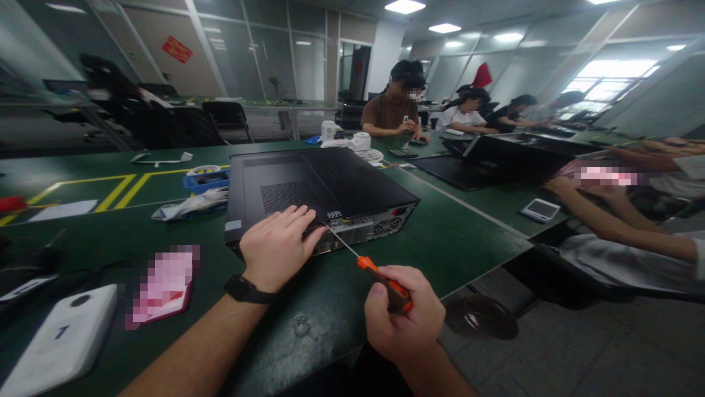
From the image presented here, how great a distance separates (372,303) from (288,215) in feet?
0.614

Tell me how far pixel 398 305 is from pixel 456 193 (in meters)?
0.639

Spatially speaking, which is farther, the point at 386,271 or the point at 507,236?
the point at 507,236

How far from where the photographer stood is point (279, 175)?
0.419 meters

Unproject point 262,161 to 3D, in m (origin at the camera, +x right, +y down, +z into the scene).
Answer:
(-0.224, -0.135, 0.479)

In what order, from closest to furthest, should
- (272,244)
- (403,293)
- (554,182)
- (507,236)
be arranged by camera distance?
(403,293) → (272,244) → (507,236) → (554,182)

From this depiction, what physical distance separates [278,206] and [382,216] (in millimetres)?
209

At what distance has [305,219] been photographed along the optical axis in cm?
27.2

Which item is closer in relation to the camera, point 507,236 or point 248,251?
point 248,251

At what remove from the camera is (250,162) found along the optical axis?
1.556 feet

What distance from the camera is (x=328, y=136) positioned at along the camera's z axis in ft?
3.436

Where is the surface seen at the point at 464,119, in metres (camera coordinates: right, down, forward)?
(1.235, -1.092, 1.796)

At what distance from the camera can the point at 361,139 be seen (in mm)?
796

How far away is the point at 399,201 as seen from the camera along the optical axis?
1.190 feet

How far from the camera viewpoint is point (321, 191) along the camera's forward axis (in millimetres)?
374

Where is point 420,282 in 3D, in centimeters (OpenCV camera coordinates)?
(7.5, 11.0, 17.3)

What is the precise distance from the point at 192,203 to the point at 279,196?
12.68 inches

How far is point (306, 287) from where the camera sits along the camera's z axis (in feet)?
1.108

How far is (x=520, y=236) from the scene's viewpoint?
0.493 m

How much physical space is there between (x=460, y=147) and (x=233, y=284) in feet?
4.419

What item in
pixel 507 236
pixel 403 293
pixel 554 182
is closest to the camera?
pixel 403 293

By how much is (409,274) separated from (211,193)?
59.7cm
